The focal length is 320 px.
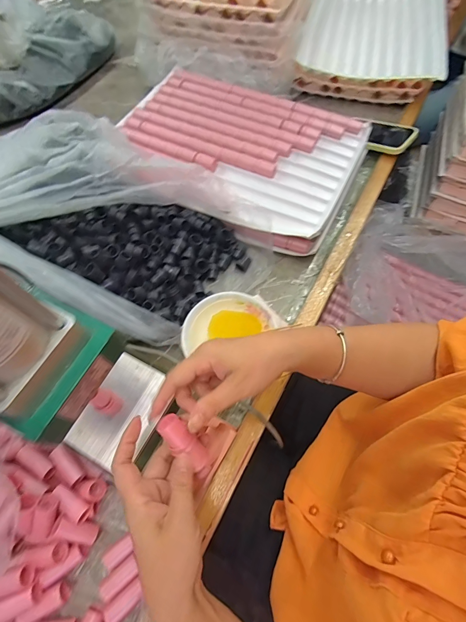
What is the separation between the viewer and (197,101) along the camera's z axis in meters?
0.631

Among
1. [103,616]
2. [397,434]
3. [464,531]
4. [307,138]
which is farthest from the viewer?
[307,138]

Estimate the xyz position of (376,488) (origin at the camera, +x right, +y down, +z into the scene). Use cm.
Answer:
(14.0, 17.3, 31.0)

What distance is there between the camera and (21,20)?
2.542 feet

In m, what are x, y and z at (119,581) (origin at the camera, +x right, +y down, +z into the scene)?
(-0.123, 0.291, 0.344)

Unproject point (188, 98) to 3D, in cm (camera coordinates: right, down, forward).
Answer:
(-8.8, -42.1, 63.4)

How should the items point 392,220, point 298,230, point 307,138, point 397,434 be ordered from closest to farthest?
point 397,434, point 298,230, point 307,138, point 392,220

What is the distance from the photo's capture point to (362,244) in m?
0.779

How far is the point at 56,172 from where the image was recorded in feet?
1.452

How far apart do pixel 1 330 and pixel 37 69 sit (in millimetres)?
865

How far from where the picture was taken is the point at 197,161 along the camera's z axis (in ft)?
1.853

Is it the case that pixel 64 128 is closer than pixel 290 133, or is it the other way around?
pixel 64 128

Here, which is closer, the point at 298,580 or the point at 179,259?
the point at 298,580

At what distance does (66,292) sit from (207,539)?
0.342 meters

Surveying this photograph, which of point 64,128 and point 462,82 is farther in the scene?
point 462,82

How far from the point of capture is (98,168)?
43.6 centimetres

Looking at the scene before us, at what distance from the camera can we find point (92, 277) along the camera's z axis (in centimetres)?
45.7

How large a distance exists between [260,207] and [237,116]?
0.228m

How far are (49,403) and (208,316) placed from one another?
0.272 metres

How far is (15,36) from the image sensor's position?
2.475 ft

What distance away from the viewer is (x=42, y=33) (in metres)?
0.784

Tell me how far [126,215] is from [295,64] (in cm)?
52.3

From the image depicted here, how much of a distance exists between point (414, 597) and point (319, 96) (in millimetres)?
891
